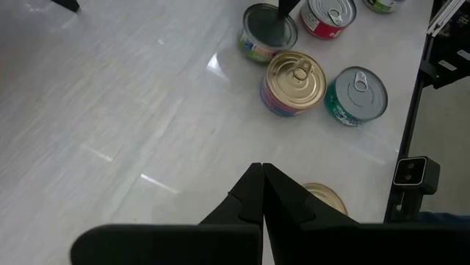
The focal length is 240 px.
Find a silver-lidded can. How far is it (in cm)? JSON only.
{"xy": [356, 98], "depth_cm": 34.9}
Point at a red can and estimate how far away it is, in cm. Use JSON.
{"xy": [327, 15], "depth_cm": 38.1}
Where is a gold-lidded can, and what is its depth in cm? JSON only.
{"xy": [332, 198], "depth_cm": 28.5}
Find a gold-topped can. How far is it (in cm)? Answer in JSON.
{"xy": [294, 80], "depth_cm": 32.4}
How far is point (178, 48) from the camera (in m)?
0.345
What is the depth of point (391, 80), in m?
0.413
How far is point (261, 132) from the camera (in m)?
0.338
